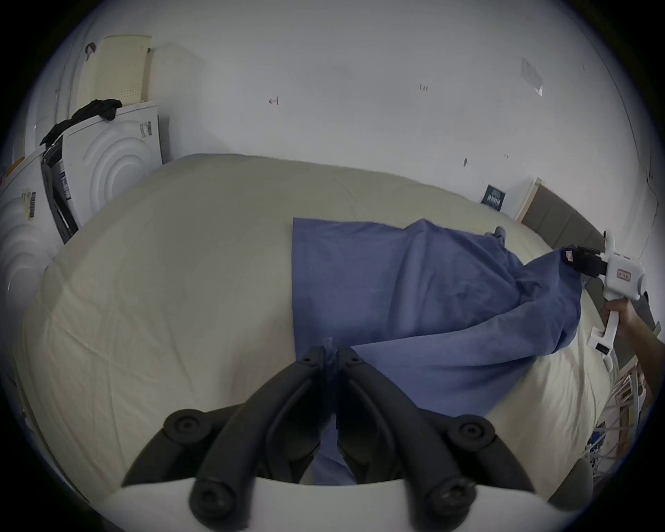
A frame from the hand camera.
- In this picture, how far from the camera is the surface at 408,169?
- 84.4 centimetres
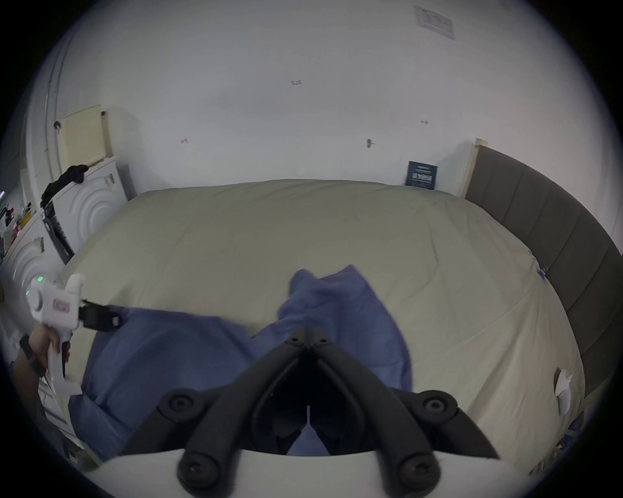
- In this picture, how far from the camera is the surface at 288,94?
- 63.0 centimetres
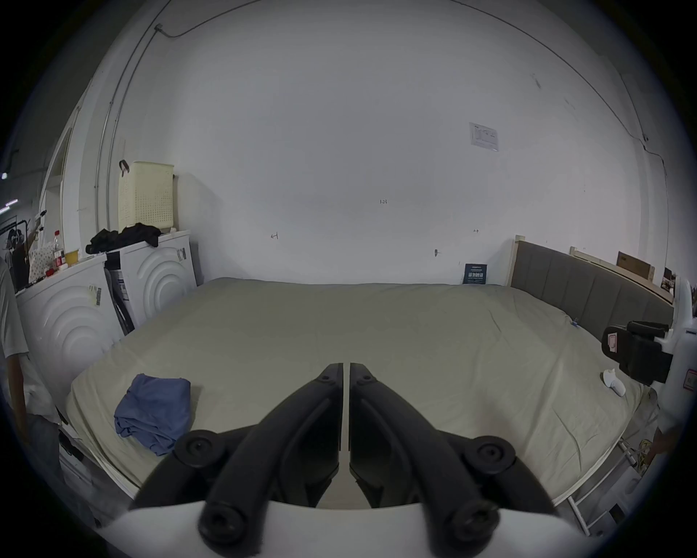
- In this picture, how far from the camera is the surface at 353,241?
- 117.9 centimetres
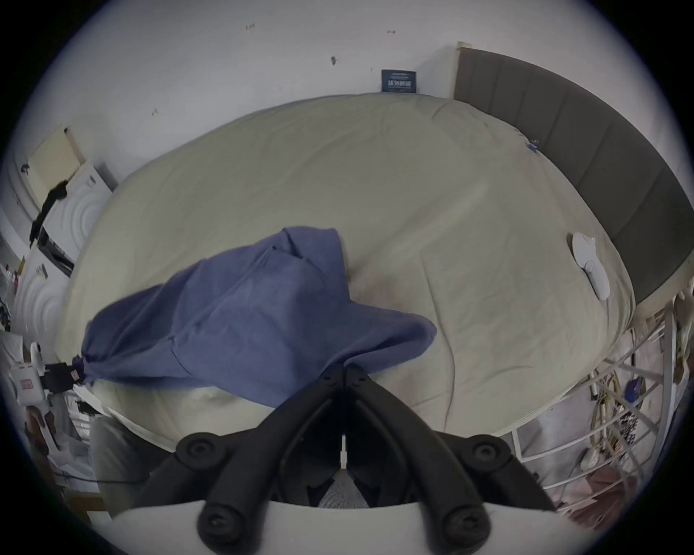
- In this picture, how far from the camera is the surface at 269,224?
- 27.9 centimetres
